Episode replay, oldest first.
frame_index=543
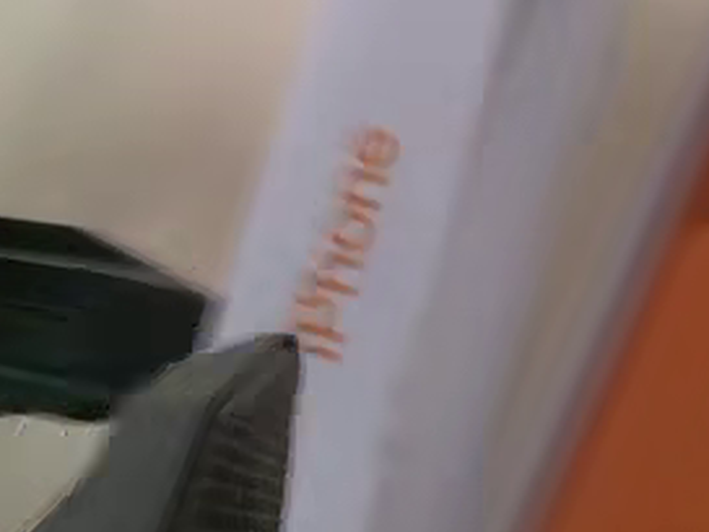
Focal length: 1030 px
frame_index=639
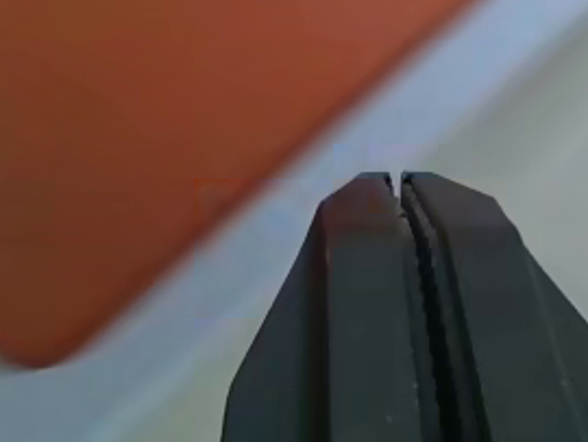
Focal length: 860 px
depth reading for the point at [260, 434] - 6.4 centimetres.
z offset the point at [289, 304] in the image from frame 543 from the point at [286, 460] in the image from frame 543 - 3.4 centimetres.
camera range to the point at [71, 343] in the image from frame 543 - 17.0 centimetres.
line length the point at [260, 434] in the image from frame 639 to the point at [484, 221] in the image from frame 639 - 2.9 centimetres.
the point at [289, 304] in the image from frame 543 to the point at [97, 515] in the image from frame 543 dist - 6.7 centimetres.
